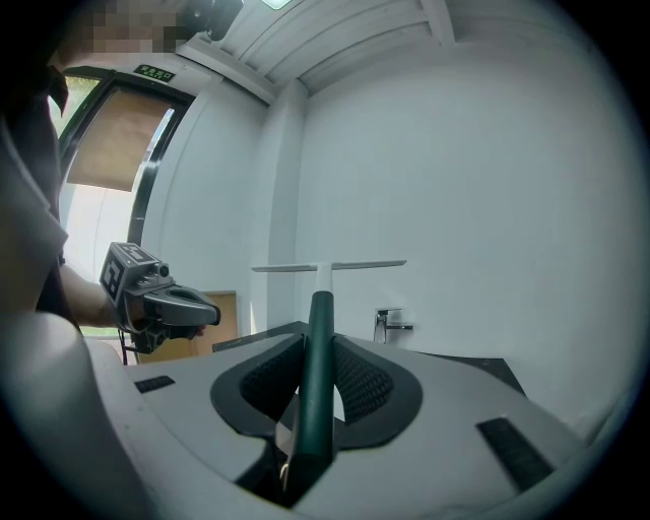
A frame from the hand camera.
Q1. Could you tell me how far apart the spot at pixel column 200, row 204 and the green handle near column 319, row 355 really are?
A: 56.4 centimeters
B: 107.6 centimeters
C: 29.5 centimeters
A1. B

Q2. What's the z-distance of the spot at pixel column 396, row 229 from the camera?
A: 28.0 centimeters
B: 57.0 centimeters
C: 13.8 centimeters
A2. B

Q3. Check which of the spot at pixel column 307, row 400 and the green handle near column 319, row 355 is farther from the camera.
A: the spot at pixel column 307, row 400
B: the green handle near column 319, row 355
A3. B

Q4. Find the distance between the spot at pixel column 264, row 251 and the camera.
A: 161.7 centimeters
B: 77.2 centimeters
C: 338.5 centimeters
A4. B

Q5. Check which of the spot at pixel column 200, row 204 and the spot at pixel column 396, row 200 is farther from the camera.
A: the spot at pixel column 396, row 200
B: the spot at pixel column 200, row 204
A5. B

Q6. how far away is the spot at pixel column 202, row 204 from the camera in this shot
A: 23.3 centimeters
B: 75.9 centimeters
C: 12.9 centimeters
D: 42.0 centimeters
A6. B

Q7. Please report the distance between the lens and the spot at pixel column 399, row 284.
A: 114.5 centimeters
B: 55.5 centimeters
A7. B

